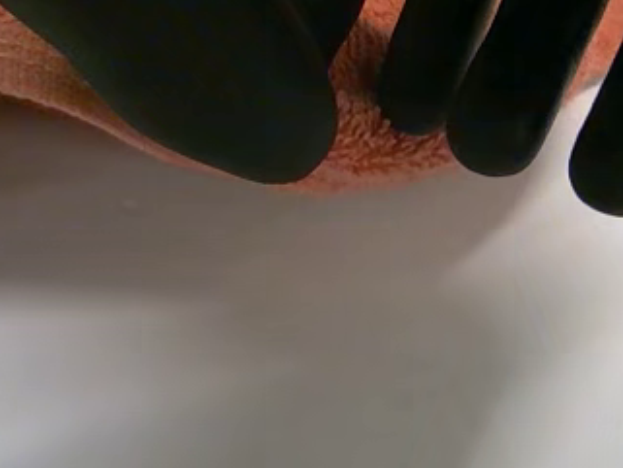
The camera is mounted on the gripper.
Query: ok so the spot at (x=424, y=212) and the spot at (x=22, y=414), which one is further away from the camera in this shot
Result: spot at (x=424, y=212)
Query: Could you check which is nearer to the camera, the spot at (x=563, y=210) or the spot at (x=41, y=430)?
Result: spot at (x=41, y=430)
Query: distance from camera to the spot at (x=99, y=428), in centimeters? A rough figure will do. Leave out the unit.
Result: 15
